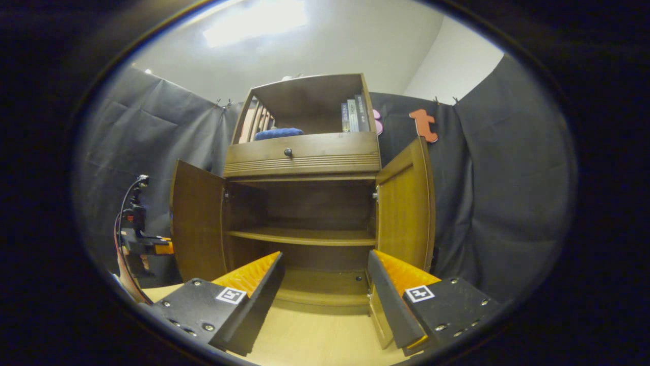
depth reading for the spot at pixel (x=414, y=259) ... 20.0 cm.
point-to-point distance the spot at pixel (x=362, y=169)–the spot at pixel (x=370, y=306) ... 55.9 cm.
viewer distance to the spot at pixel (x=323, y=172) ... 48.9 cm.
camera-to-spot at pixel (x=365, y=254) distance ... 78.1 cm.
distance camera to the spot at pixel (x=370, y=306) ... 41.8 cm.
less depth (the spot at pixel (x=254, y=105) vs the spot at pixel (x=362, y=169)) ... The spot at pixel (x=362, y=169).
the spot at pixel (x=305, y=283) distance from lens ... 63.4 cm.
